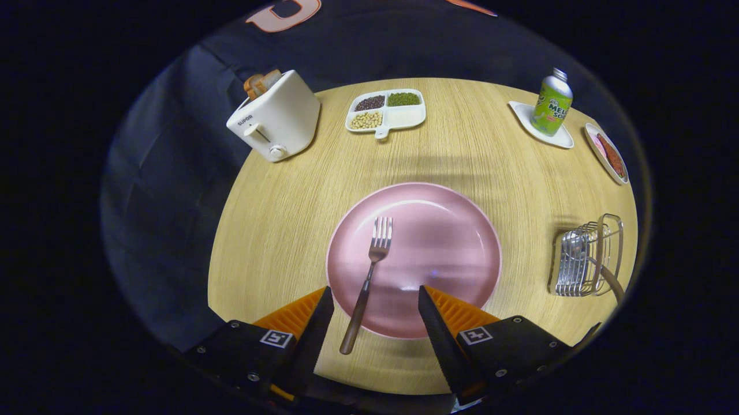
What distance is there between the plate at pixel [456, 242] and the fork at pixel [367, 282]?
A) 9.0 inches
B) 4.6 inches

B

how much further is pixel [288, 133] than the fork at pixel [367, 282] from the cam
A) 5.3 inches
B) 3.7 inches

B

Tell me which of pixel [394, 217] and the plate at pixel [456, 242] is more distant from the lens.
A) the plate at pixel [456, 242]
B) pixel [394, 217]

B

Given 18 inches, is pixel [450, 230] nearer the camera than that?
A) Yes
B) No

A

